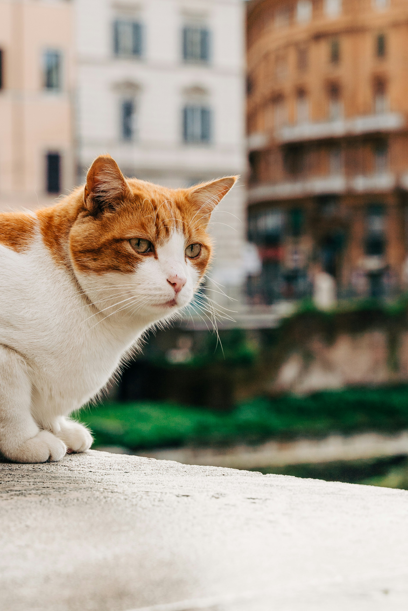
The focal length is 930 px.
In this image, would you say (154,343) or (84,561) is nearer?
(84,561)

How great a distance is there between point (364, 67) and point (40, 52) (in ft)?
52.1

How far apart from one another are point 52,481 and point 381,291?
21179mm

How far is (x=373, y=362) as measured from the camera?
20285 millimetres

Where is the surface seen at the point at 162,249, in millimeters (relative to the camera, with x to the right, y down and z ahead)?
(-108, -146, 2437)

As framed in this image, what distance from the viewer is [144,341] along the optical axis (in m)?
3.21

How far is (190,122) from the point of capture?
2383 centimetres

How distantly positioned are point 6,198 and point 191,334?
5581 millimetres

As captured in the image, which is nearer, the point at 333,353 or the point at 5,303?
the point at 5,303

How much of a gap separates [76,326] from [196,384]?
1652cm

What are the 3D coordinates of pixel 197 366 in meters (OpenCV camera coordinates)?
(-0.14, 1.25, 19.01)

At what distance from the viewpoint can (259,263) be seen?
27.1m

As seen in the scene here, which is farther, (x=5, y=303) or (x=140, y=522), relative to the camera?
(x=5, y=303)

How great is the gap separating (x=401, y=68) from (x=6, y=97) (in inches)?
674

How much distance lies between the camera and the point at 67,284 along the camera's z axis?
2476 mm

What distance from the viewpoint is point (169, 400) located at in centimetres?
1890

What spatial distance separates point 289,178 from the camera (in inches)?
1422

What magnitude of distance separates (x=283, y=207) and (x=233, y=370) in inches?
712

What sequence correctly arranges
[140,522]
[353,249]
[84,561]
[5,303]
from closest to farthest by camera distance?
[84,561]
[140,522]
[5,303]
[353,249]

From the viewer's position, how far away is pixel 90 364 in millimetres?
2489

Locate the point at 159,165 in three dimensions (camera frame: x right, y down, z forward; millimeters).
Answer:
(-1113, -3501, 23436)

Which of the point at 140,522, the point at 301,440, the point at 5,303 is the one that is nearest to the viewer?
the point at 140,522

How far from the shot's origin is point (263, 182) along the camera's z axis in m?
37.4
